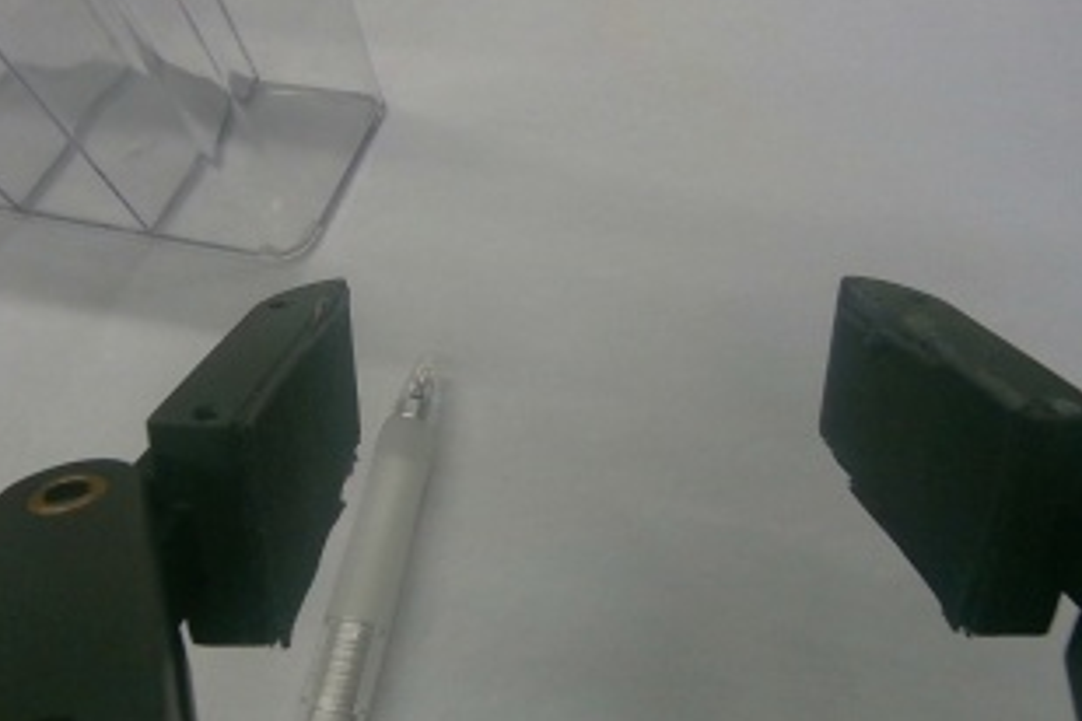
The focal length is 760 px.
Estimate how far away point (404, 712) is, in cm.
13.0
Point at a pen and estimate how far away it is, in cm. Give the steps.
Location: (376, 582)
Opposite edges: (352, 558), (406, 573)
Size in the image = √((406 - 352)² + (573 - 558)²) = 56 px
Real size ≈ 1.0 cm
Depth = focal length × real size / size in the image = 760 × 1.0 / 56 = 13.6 cm
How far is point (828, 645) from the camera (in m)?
0.13
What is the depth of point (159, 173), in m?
0.16
